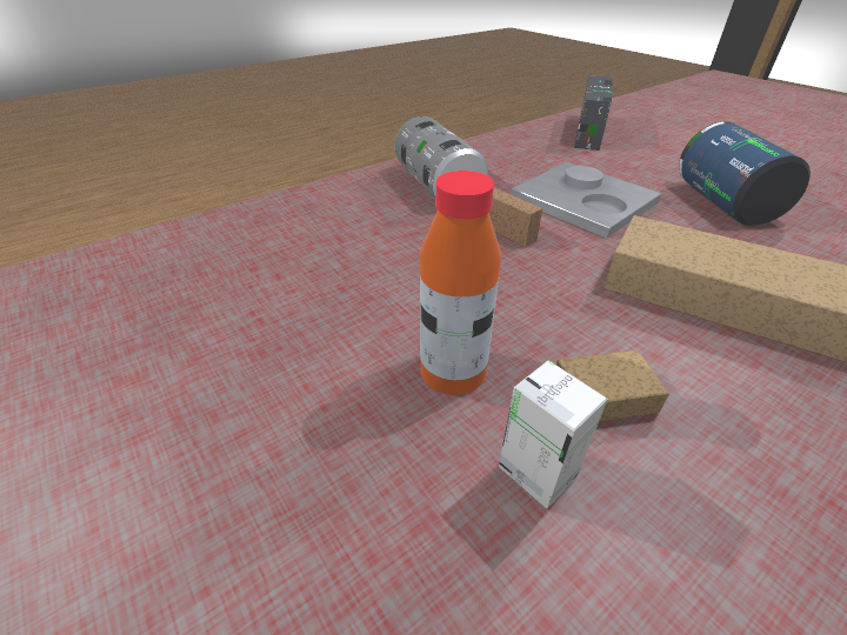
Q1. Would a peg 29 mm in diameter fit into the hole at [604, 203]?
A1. Yes

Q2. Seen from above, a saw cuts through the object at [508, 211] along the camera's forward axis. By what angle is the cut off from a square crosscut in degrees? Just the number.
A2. 48

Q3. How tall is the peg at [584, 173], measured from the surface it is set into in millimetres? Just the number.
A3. 10

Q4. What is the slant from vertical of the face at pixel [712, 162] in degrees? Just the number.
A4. 18

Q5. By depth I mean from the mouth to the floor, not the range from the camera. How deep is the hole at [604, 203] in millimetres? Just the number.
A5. 8

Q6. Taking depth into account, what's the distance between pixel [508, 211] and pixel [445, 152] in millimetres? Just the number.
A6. 95

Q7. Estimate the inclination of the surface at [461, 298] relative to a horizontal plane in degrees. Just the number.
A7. 89

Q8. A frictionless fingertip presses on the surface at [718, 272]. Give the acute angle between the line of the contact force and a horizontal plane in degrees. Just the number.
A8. 89

